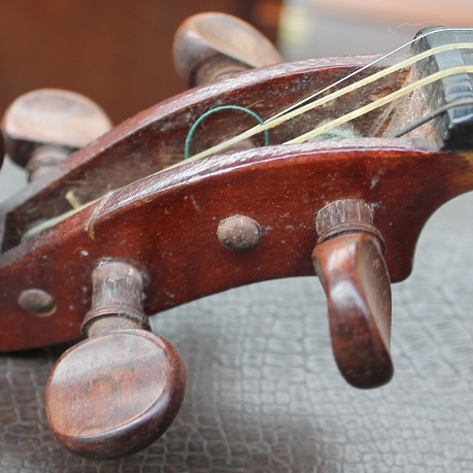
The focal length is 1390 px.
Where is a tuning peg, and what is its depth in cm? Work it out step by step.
Location: (115, 375)
Edge pixels: (103, 458), (130, 266)
Span in pixels = √((130 − 103)² + (458 − 266)²) = 194 px
True span ≈ 3.0 cm
Distance from the camera = focal length × true span ÷ span in pixels = 1390 × 3.0 ÷ 194 = 21.5 cm
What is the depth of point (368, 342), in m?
0.20
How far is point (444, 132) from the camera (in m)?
0.22
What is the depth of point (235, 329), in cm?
28.2
